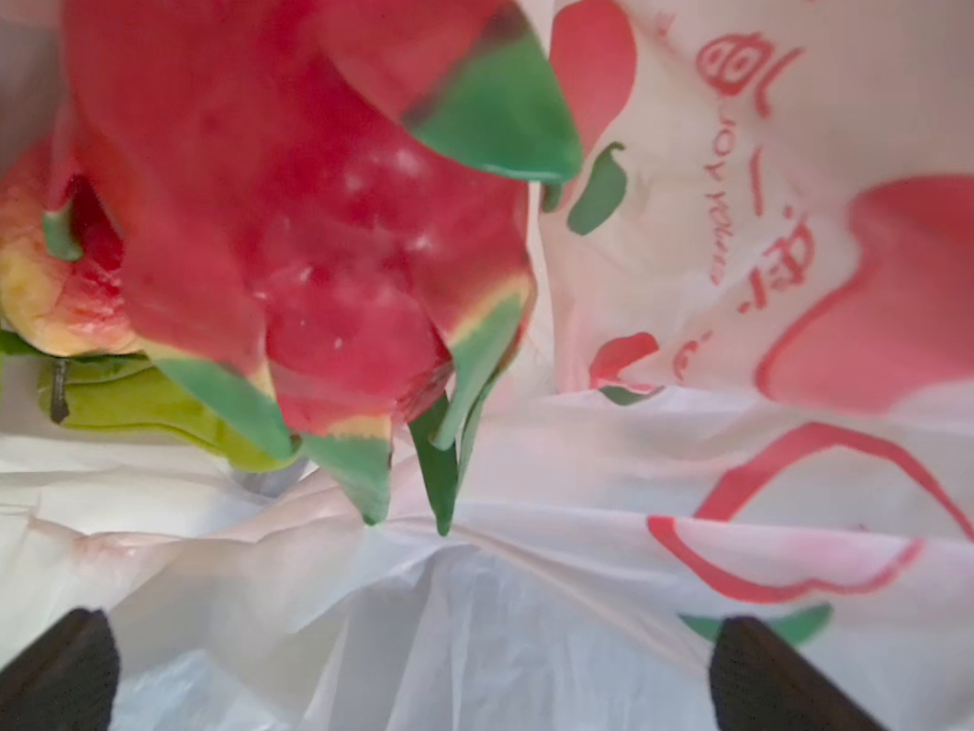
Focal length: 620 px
- Which way should the wrist shift in the image, left or right, to go from hovering above the red-yellow fruit at column 42, row 298 to hovering above the red dragon fruit at column 299, row 181? Return JSON.
- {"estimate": "right"}
- Wiping the photo from its left edge toward its right edge, which gets reached sooner, the red-yellow fruit at column 42, row 298 or the red dragon fruit at column 299, row 181? Return JSON.
- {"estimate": "the red-yellow fruit"}
- In a camera frame with z pointing forward, is the z-offset from the red-yellow fruit at column 42, row 298 to the red dragon fruit at column 299, row 181 negative or positive? Return JSON.
- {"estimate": "negative"}
